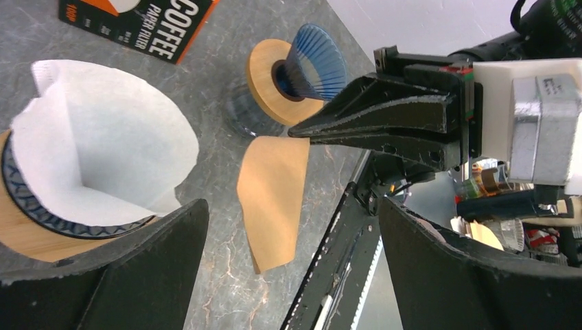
distance gripper fingertips→the blue ribbed dripper at pixel (306, 82), in centimeters? Digits only.
21.2
